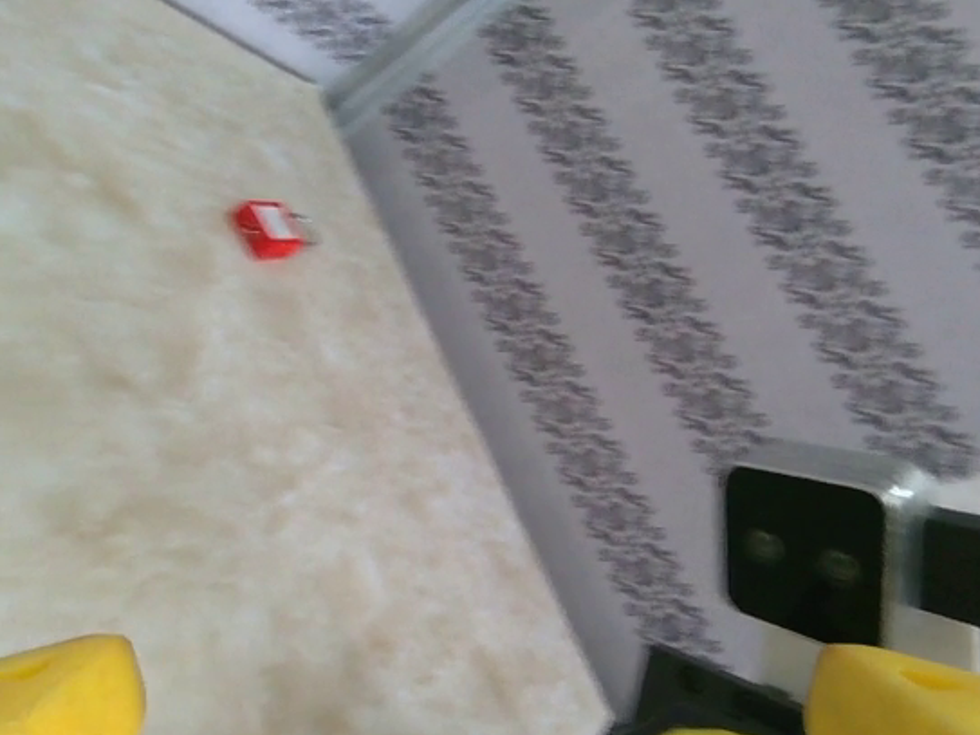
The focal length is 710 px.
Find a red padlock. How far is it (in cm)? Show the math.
Position in the image: (273, 232)
Edge pixels: (259, 200), (287, 255)
Span in pixels = √((287 − 259)² + (255 − 200)²) = 62 px
Real span ≈ 4.3 cm
Depth = focal length × real span ÷ span in pixels = 710 × 4.3 ÷ 62 = 49.2 cm
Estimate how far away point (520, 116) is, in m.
0.72
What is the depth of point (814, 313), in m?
0.62
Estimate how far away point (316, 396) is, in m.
0.50
